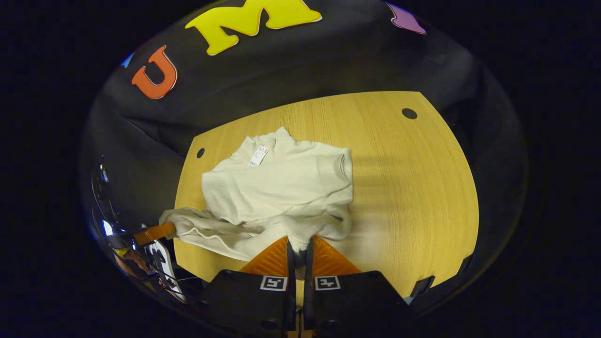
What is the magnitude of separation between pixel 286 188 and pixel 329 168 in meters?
0.127

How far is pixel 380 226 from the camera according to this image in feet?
0.966

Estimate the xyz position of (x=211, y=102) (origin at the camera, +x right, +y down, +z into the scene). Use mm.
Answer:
(-344, -305, 443)

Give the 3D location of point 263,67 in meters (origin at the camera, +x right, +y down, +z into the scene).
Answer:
(-0.109, -0.347, 0.327)

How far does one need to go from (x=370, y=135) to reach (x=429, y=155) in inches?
7.82

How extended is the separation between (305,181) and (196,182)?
48.9cm

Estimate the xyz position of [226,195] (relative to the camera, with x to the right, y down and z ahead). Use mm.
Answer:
(-235, 78, 429)

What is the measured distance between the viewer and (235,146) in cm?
55.4

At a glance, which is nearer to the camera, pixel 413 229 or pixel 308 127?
pixel 413 229

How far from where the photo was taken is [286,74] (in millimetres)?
361

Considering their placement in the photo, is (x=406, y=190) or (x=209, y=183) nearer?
(x=406, y=190)

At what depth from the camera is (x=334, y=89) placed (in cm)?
42.3

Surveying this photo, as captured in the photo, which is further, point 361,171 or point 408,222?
point 361,171

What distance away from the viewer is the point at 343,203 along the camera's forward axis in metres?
0.336

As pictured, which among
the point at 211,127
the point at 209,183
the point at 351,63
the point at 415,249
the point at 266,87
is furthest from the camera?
the point at 211,127

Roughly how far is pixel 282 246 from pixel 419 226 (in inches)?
13.38

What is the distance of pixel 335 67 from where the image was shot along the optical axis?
0.329 m

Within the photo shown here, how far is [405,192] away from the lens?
0.307 metres

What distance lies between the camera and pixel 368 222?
30.8 centimetres

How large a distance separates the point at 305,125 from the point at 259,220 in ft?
1.214

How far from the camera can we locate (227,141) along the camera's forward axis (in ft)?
1.919

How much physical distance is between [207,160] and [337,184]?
55.7 centimetres

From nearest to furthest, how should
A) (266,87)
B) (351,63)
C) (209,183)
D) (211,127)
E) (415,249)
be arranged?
(415,249) < (351,63) < (266,87) < (209,183) < (211,127)
